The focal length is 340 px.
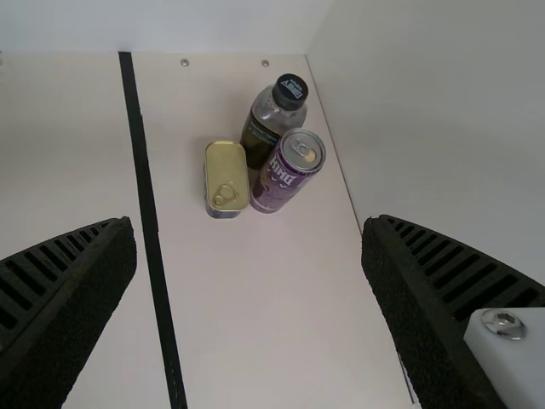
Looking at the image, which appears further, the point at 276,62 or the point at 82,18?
the point at 276,62

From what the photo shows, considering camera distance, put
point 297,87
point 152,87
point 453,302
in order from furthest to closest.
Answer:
point 152,87 → point 297,87 → point 453,302

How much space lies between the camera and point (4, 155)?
419 millimetres

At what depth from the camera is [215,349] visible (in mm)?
417

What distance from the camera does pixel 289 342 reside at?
1.464 ft

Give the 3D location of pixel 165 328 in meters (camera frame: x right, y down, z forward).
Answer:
(-0.132, 0.153, 0.409)

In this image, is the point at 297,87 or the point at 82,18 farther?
the point at 82,18

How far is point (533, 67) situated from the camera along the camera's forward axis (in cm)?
28.3

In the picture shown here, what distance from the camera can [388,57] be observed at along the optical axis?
0.43 metres

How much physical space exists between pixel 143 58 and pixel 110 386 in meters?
0.46

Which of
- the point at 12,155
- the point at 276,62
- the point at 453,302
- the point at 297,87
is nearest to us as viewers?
the point at 453,302

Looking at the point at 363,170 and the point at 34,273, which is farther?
the point at 363,170

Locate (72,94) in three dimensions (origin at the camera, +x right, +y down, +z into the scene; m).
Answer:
(-0.285, -0.156, 0.470)

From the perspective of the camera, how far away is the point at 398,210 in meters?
0.46

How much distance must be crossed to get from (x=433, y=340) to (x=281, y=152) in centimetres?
30.8

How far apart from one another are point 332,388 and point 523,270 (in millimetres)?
274

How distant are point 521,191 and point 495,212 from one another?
0.110ft

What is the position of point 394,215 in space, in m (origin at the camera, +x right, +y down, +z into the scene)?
(0.169, 0.015, 0.464)

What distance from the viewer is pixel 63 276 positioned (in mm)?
80

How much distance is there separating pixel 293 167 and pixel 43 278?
11.80 inches

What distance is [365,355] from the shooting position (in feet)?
1.54

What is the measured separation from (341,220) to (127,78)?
395 millimetres

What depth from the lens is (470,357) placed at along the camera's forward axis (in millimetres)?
60
